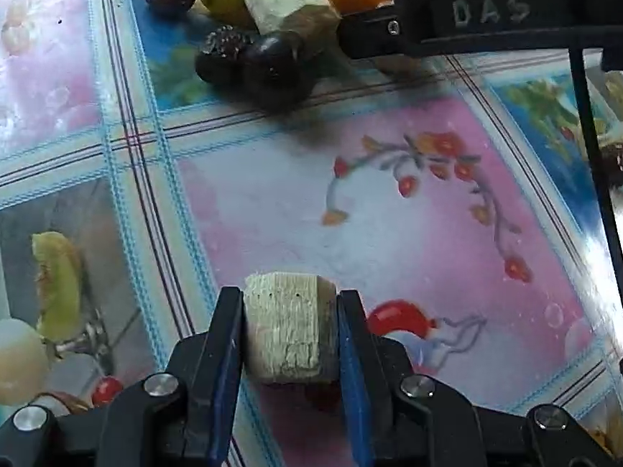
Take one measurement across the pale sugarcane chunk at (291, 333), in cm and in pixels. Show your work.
True size ≈ 2.7 cm
Opposite edges: (291, 272), (291, 384)
Size in pixels = 384 - 272 = 112 px
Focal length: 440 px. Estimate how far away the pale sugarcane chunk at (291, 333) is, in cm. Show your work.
Depth = focal length · true size / size in pixels = 440 · 2.7 / 112 = 10.6 cm
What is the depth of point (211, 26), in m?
0.185
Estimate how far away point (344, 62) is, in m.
0.185
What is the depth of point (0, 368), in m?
0.106
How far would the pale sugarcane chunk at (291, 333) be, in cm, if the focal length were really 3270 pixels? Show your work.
Depth = focal length · true size / size in pixels = 3270 · 2.7 / 112 = 78.8 cm
